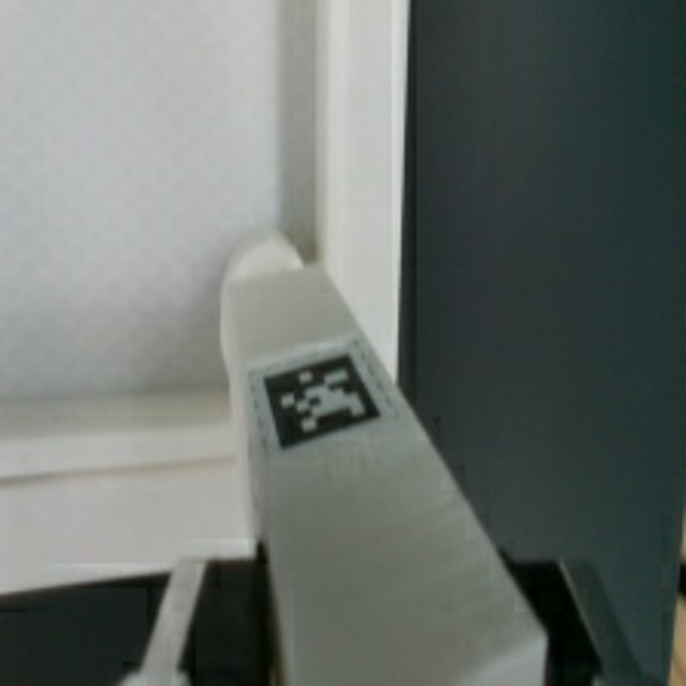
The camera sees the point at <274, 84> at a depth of eighteen centimetres.
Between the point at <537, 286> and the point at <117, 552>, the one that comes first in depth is the point at <117, 552>.
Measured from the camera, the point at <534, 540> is twenty-three centimetres away.
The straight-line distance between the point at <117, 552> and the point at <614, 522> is twenty-two centimetres.
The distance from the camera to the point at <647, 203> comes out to twenty-two centimetres.
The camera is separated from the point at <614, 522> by twenty-four centimetres.
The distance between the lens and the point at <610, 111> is twenty-one centimetres.
